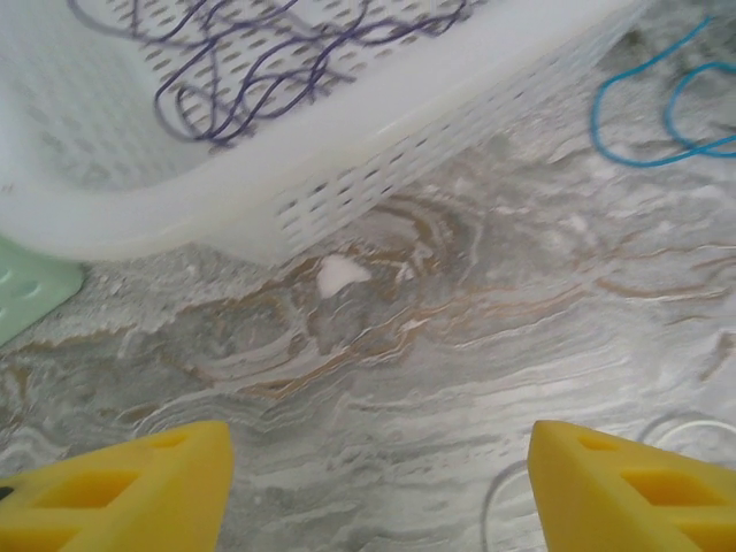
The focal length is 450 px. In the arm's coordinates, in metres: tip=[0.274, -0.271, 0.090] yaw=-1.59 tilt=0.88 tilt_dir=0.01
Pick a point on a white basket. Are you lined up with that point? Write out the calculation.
White basket: at (70, 194)
Spot straight below the gripper: (387, 463)
Error right in the image ≈ -0.056 m
Error up in the image ≈ 0.042 m
Image right, in the arm's axes = (cos(yaw), sin(yaw)) = (cos(-1.59), sin(-1.59)) = (-0.019, -1.000)
Image up, in the arm's axes = (-sin(yaw), cos(yaw)) = (1.000, -0.019)
Move = error right × image right + error up × image up = -0.056 × (-0.019, -1.000) + 0.042 × (1.000, -0.019) = (0.043, 0.055) m
Goal = tip + move = (0.274, -0.271) + (0.043, 0.055) = (0.317, -0.216) m
Distance to move = √(0.043² + 0.055²) = 0.070 m
Lined up (within 0.02 m)? 0.070 ≥ 0.02, so no
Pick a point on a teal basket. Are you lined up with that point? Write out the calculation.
Teal basket: at (37, 282)
Spot straight below the gripper: (387, 463)
Error right in the image ≈ -0.130 m
Error up in the image ≈ 0.062 m
Image right, in the arm's axes = (cos(yaw), sin(yaw)) = (cos(-1.59), sin(-1.59)) = (-0.019, -1.000)
Image up, in the arm's axes = (-sin(yaw), cos(yaw)) = (1.000, -0.019)
Move = error right × image right + error up × image up = -0.130 × (-0.019, -1.000) + 0.062 × (1.000, -0.019) = (0.064, 0.129) m
Goal = tip + move = (0.274, -0.271) + (0.064, 0.129) = (0.338, -0.142) m
Distance to move = √(0.064² + 0.129²) = 0.144 m
Lined up (within 0.02 m)? 0.144 ≥ 0.02, so no
